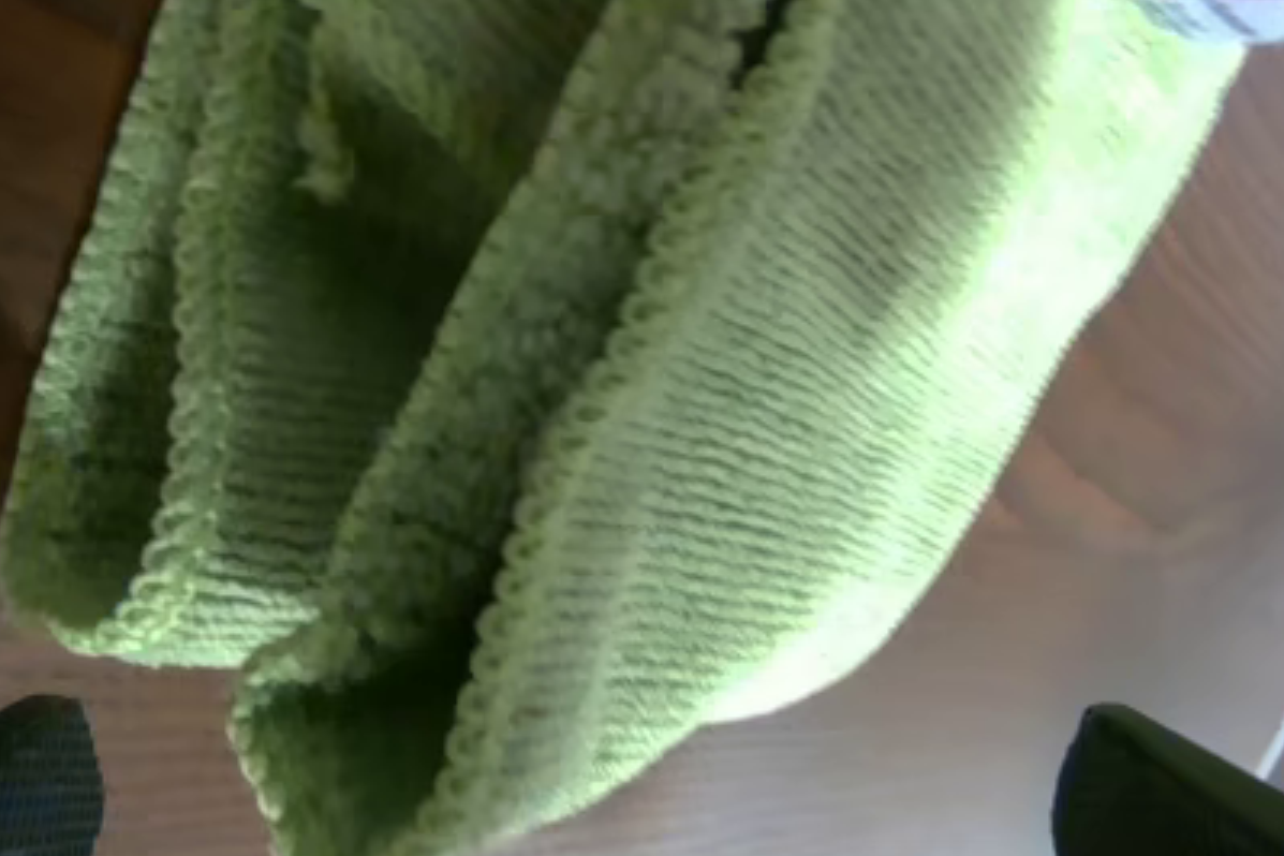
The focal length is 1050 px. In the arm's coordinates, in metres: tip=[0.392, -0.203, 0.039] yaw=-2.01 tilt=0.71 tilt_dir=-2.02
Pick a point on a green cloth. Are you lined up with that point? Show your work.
Green cloth: pixel (571, 320)
Spot straight below the gripper: (556, 755)
Error right in the picture: about 0.003 m
Error up in the picture: about 0.041 m
Picture right, in the arm's axes = (cos(yaw), sin(yaw)) = (cos(-2.01), sin(-2.01)) = (-0.425, -0.905)
Picture up, in the arm's axes = (-sin(yaw), cos(yaw)) = (0.905, -0.425)
Move = error right * picture right + error up * picture up = 0.003 * (-0.425, -0.905) + 0.041 * (0.905, -0.425) = (0.036, -0.020) m
Target = tip + move = (0.392, -0.203) + (0.036, -0.020) = (0.428, -0.223) m
Length of the move = sqrt(0.036^2 + (-0.020)^2) = 0.041 m
Lined up (within 0.02 m)? 0.041 >= 0.02, so no
